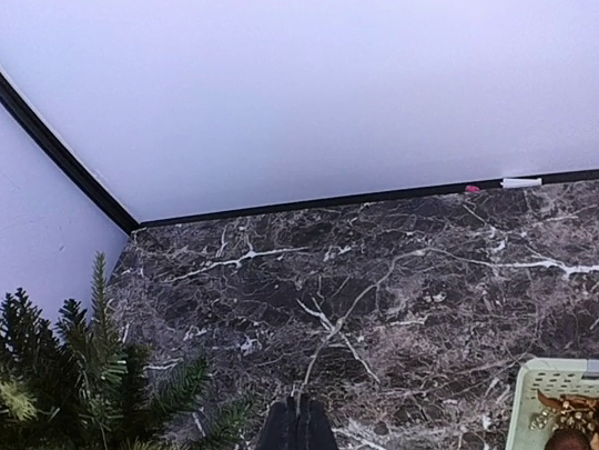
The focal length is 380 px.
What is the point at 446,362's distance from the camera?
388mm

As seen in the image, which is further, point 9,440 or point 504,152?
point 504,152

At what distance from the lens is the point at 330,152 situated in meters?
0.576

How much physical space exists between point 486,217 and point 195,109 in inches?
18.02

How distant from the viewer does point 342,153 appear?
1.873ft

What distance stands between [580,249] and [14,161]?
95.7 centimetres

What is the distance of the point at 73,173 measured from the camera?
0.715 meters

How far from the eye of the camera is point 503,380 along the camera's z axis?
1.139 feet

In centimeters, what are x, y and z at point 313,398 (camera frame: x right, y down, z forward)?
(1.7, 20.7, 42.4)

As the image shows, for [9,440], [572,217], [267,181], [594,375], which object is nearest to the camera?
[9,440]

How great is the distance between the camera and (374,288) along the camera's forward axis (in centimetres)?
48.8

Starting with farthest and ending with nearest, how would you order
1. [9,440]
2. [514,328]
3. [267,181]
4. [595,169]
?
[267,181] > [595,169] > [514,328] > [9,440]

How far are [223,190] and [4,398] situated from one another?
0.571 m

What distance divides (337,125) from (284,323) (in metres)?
0.289

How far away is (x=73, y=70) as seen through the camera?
52.5 centimetres

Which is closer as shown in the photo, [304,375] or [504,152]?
[304,375]

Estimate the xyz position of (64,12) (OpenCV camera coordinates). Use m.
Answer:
(-0.355, -0.321, 0.437)

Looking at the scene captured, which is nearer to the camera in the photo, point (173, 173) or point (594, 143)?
point (594, 143)

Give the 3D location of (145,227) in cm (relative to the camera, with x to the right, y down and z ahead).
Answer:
(-35.9, 0.5, 84.0)

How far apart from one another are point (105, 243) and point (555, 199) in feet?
2.900

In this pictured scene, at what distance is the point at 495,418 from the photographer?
325 millimetres

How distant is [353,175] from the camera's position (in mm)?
602

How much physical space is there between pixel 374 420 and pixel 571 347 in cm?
23.7
